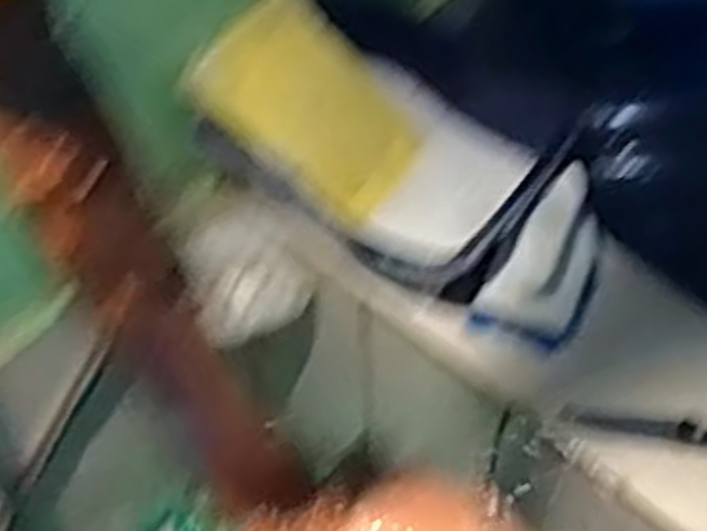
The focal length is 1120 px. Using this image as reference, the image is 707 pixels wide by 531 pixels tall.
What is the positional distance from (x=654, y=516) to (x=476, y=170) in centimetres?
24.8

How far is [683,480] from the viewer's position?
63.3 centimetres

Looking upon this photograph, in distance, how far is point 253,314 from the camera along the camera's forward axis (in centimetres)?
73.9

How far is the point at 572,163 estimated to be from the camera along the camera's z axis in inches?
27.11

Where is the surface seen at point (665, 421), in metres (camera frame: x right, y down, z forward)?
(0.185, 0.092, 0.650)

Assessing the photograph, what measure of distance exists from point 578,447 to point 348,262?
0.612 feet

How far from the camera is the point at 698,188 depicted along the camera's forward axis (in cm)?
88.1

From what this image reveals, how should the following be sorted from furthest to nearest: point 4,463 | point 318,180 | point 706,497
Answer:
point 4,463 > point 318,180 > point 706,497

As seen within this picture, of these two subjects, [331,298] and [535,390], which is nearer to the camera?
[535,390]

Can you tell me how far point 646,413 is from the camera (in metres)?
0.653

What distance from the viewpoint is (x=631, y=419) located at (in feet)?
2.142

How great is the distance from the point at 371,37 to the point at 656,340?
26.7 cm

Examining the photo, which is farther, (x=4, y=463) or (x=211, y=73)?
(x=4, y=463)

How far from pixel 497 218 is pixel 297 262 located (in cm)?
15.0

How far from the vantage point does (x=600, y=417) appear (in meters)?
0.656

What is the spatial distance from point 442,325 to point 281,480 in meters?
0.240

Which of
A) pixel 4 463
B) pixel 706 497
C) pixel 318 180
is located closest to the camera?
pixel 706 497

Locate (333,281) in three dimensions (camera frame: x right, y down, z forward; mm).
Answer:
(-13, 11, 734)

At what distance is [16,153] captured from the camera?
0.813 feet

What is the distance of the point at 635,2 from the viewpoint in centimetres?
67.6

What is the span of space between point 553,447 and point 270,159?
0.243 m

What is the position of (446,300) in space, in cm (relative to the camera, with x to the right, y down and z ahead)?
(5.8, 2.2, 69.7)

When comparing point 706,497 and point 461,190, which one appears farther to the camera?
point 461,190
